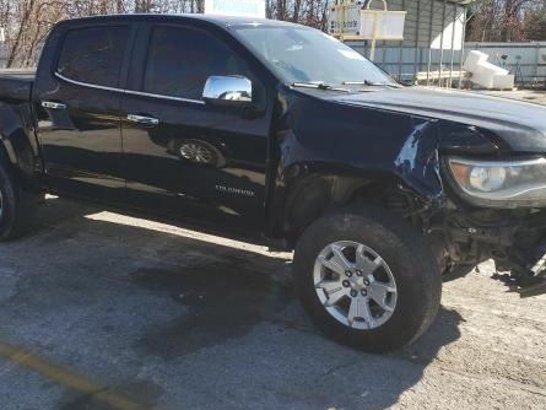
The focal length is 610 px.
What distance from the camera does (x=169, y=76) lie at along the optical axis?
4.30 meters

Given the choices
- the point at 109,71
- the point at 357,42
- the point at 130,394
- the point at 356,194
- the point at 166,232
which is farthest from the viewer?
the point at 357,42

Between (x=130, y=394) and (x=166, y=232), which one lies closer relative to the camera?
(x=130, y=394)

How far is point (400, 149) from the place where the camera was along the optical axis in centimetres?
331

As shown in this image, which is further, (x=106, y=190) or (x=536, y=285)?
(x=106, y=190)

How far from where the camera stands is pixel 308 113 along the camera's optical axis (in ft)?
11.9

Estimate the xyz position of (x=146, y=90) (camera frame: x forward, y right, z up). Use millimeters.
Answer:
(4375, -920, 835)

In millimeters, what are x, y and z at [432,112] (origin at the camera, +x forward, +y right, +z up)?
(3415, 885, 516)

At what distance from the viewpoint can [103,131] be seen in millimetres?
4601

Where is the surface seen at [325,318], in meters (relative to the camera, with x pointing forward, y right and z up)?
(3.71, 0.31, -0.68)

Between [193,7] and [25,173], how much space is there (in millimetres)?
38920

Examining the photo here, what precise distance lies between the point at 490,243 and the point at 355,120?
991 mm

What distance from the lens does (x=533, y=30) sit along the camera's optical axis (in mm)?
55382

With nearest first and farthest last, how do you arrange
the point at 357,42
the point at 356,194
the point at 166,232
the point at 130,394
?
the point at 130,394 < the point at 356,194 < the point at 166,232 < the point at 357,42

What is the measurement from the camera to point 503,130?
125 inches

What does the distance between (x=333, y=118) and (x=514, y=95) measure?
84.9 feet

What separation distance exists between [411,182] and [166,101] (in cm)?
187

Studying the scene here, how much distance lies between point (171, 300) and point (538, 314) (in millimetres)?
2530

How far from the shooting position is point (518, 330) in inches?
158

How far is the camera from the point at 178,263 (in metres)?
5.10

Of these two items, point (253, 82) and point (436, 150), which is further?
point (253, 82)

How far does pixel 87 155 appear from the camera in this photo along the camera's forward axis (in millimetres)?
4777

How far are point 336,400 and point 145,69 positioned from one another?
266 cm
